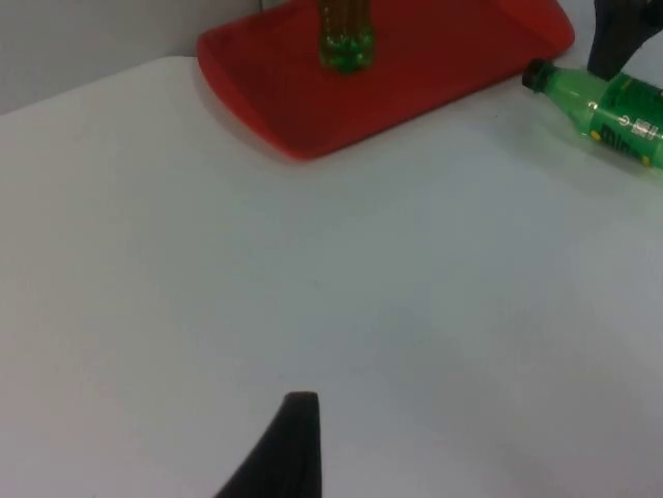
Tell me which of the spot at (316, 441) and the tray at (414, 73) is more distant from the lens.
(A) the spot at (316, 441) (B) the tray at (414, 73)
B

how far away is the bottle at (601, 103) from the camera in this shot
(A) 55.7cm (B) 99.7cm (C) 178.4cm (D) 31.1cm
A

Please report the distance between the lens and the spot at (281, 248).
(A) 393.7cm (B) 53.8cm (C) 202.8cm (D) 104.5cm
B

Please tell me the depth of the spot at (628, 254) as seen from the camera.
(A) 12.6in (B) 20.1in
B

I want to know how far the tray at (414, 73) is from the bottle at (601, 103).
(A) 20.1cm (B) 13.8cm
A

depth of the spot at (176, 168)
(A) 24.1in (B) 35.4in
A

